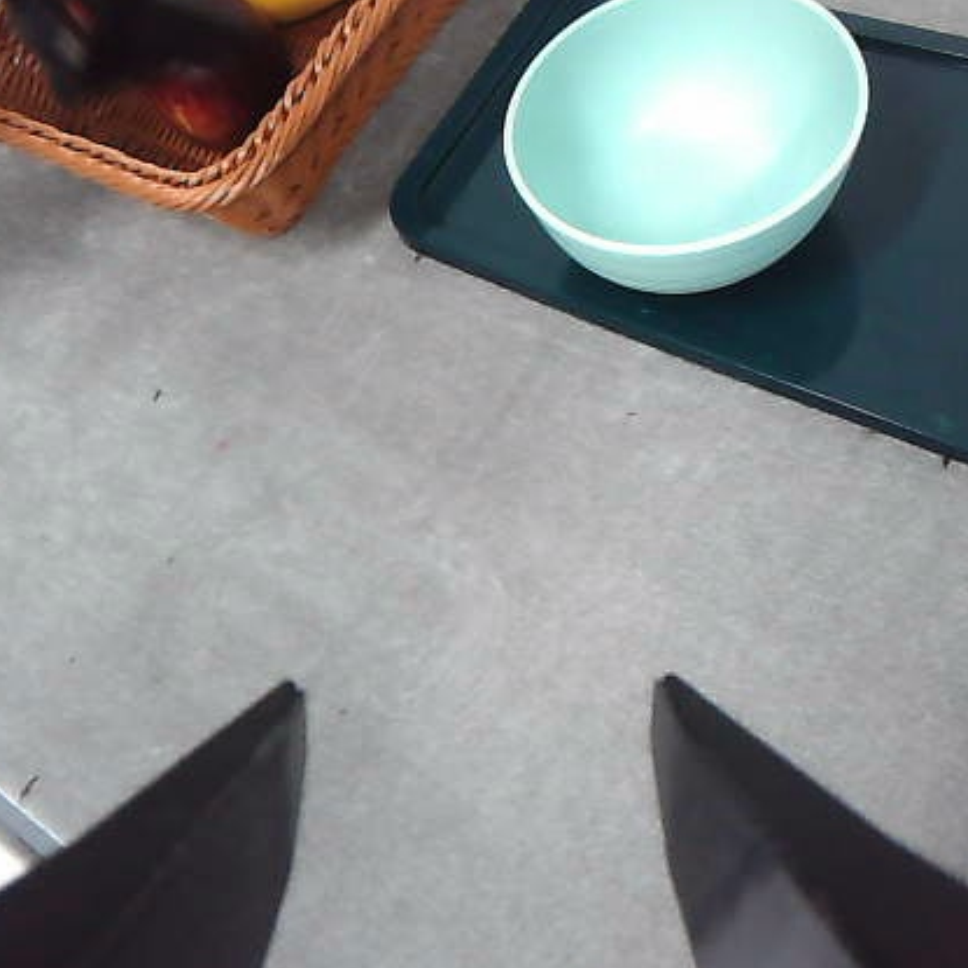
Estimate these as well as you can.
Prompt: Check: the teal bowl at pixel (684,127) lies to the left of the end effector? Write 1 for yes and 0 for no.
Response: 0

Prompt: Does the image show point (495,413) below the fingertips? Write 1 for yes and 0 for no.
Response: 0.

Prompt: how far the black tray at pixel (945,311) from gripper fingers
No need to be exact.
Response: The black tray is 0.29 m away.

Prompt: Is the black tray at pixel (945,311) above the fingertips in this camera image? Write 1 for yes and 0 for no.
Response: 1.

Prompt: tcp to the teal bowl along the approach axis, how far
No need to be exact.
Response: About 0.32 m along the axis.

